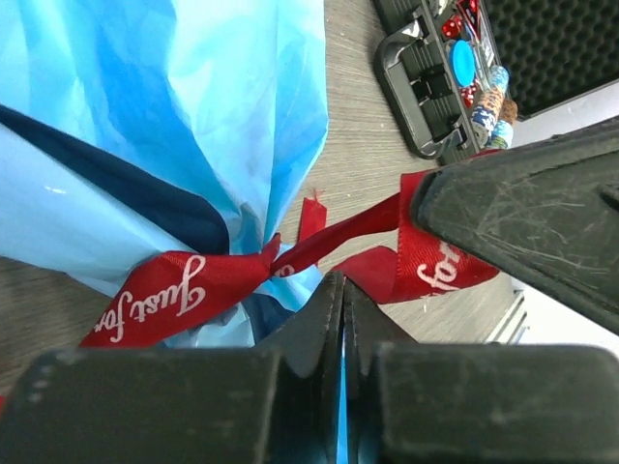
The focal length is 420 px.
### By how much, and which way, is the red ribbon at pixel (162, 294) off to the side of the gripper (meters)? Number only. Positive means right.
-0.050

